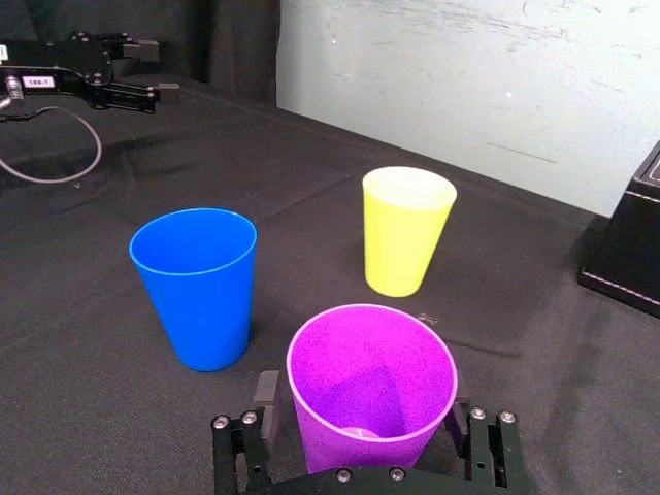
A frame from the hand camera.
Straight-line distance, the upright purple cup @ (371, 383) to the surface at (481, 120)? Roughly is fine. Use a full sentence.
Taking depth into account, the upright purple cup @ (371, 383) and the surface at (481, 120) are 66 cm apart.
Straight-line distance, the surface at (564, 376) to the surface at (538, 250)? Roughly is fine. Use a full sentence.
Taking depth into account, the surface at (564, 376) and the surface at (538, 250) are 15 cm apart.
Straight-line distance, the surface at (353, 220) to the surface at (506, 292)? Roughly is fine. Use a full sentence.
Taking depth into account, the surface at (353, 220) and the surface at (506, 292) are 15 cm apart.
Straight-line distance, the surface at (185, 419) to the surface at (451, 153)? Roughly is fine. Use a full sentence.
Taking depth into account, the surface at (185, 419) and the surface at (451, 153) are 71 cm apart.
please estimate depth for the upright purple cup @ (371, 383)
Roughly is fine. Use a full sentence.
Along the camera's viewing axis, the upright purple cup @ (371, 383) is 20 cm out.
